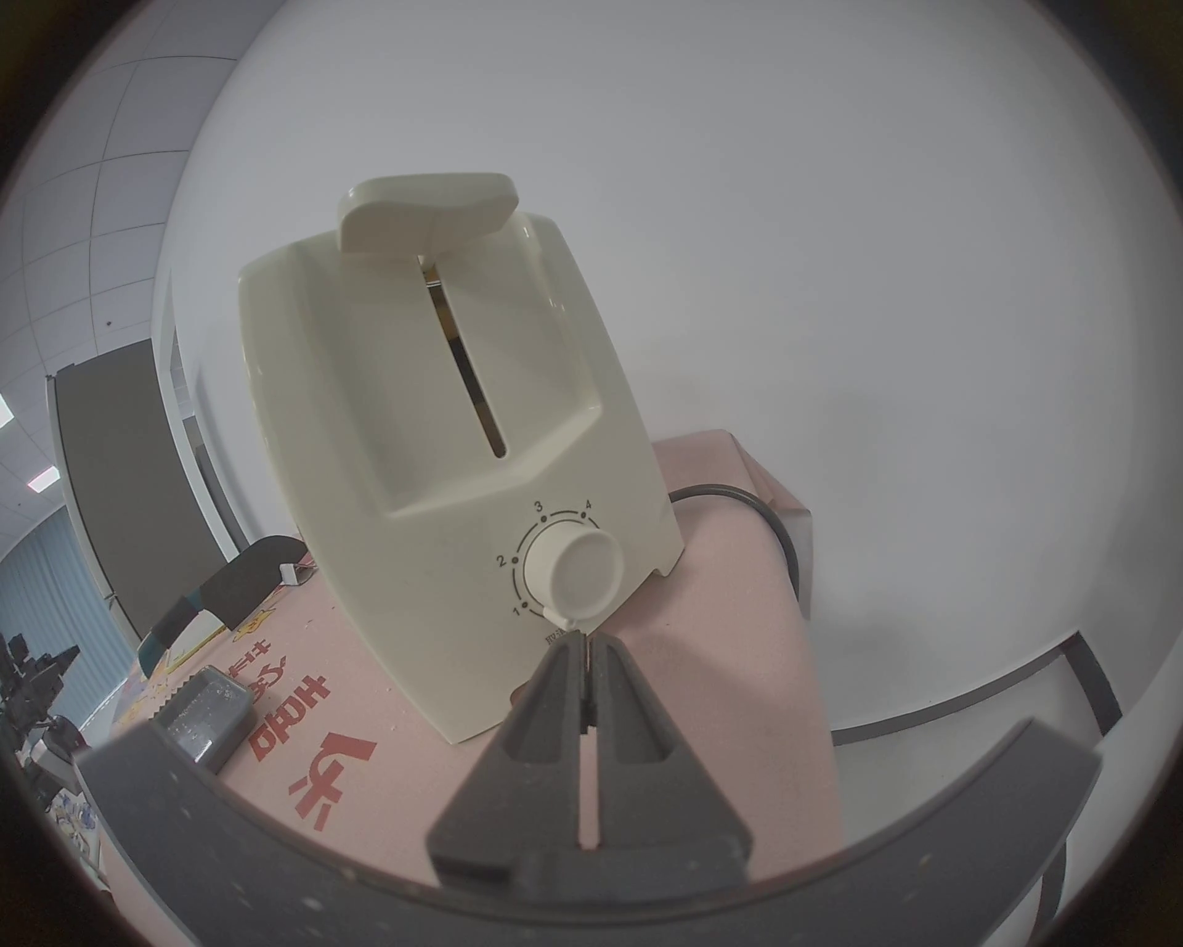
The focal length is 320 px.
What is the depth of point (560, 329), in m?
0.105
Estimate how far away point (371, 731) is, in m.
0.086
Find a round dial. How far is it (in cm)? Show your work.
Pixel: (573, 567)
Edge pixels: (531, 594), (619, 543)
Span in the image = √((619 - 531)² + (594 - 543)²) = 102 px
True span ≈ 3.0 cm
Depth = focal length · true span / span in the image = 320 · 3.0 / 102 = 9.4 cm
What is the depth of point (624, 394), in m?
0.118
